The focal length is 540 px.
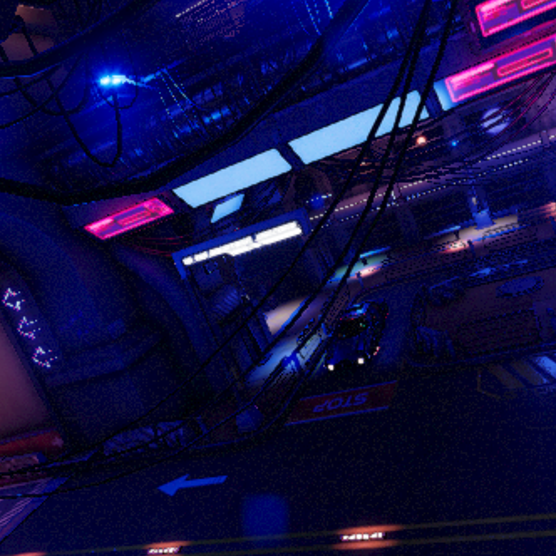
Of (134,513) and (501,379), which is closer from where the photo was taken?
(501,379)

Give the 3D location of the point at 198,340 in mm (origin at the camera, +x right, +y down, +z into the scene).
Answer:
(-3428, 2754, 23919)

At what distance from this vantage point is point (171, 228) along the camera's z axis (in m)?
24.8

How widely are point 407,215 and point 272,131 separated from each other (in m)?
21.9

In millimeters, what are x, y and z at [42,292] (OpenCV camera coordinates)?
(-9874, 584, 23291)

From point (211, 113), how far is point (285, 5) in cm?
534

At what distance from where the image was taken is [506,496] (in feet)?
40.4

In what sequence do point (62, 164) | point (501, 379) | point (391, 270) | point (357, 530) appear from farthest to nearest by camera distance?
1. point (391, 270)
2. point (62, 164)
3. point (501, 379)
4. point (357, 530)

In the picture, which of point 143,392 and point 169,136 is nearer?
point 169,136

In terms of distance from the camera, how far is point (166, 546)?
628 inches

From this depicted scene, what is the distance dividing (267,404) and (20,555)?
32.3 ft

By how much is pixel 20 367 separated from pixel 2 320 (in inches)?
115

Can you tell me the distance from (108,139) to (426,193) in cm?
2282

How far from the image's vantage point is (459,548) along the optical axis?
37.7 ft

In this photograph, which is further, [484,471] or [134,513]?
[134,513]

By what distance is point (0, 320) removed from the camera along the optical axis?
2436cm

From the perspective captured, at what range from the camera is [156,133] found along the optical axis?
773 inches

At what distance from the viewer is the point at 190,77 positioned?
1810 cm

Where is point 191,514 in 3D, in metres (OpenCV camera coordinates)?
(-2.63, 7.37, 16.98)

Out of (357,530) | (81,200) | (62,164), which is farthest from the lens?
(62,164)

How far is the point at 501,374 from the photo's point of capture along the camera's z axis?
57.0ft

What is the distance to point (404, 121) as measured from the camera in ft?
56.1

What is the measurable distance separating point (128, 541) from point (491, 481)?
1113 centimetres
